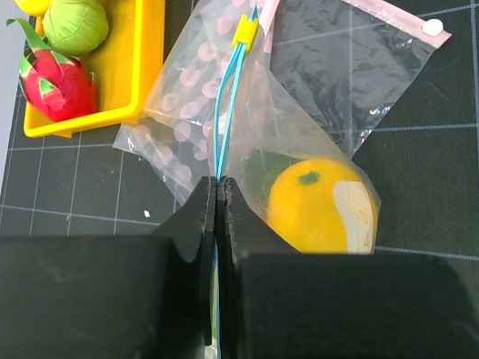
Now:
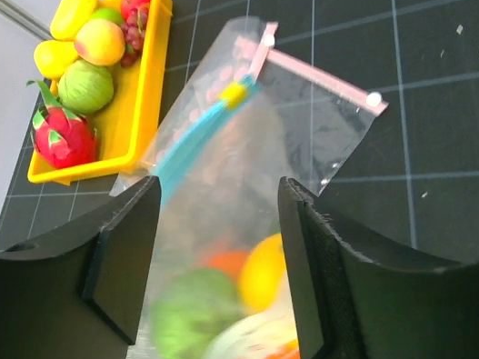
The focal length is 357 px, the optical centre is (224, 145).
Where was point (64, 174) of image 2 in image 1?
[63, 127]
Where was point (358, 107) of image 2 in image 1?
[411, 38]
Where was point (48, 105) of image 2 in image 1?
[34, 48]
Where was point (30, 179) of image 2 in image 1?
[27, 134]
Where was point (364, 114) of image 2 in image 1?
[419, 47]
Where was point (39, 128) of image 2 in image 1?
[27, 76]
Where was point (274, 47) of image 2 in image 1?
out of view
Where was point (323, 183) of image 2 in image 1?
[363, 133]
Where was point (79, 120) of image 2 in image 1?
[72, 64]
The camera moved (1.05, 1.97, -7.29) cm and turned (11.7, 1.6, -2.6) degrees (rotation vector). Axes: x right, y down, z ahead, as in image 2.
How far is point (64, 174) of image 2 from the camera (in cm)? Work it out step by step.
Same point in image 1: (63, 127)
Lens distortion: small
Corrected for the turn = (63, 127) rotated by (-11.7, -1.6, 2.6) degrees = (49, 193)
Disparity in y = 193 - 174 = 19 px
Pixels from centre = 193 - 145 = 48 px
Depth = (focal length * move down - pixels from centre * move ahead) / disparity = (357 * 1.97 - 48 * (-7.29)) / 19 = (703.29 - (-349.92)) / 19 = 1053.21 / 19 = 55.4 cm
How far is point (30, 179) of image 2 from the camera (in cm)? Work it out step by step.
Same point in image 1: (27, 134)
Lens distortion: small
Corrected for the turn = (27, 134) rotated by (-11.7, -1.6, 2.6) degrees = (10, 198)
Disparity in x = 10 - 30 = -20 px
Pixels from centre = 10 - 224 = -214 px
Depth = (focal length * move right - pixels from centre * move ahead) / disparity = (357 * 1.05 - (-214) * (-7.29)) / (-20) = (374.85 - 1560.06) / (-20) = -1185.21 / (-20) = 59.3 cm
